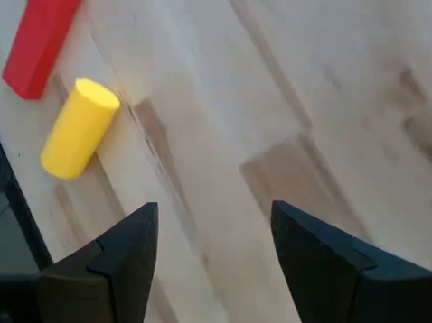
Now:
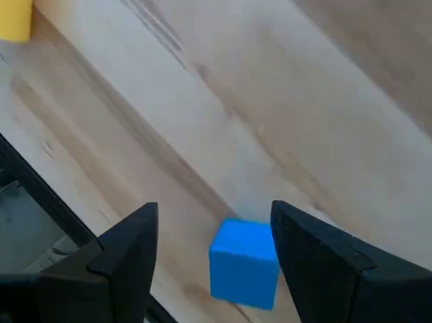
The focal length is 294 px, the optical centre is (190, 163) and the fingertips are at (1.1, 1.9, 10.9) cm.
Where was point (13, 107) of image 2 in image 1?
[49, 204]
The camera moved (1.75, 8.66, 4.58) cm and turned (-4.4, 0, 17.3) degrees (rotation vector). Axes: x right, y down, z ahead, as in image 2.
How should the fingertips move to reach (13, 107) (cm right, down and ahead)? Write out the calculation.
Match in image 1: (49, 204)
Lens distortion: small
Without the rotation = (49, 204) rotated by (4.4, 0, -17.3) degrees = (66, 221)
Disparity in y = 221 - 107 = 114 px
Pixels from centre = 221 - 163 = 58 px
Depth = (focal length * move down - pixels from centre * move ahead) / disparity = (294 * 8.66 - 58 * 4.58) / 114 = (2546.04 - 265.64) / 114 = 2280.4 / 114 = 20.0 cm
Right of the camera ~ -12.2 cm
Down from the camera ~ -3.8 cm
From the fingertips = (right, down, depth) - fingertips = (-12.2, -3.8, 20.0) - (1.1, 1.9, 10.9) = (-13.3, -5.7, 9.1) cm
Would the fingertips close on that exact spot? no
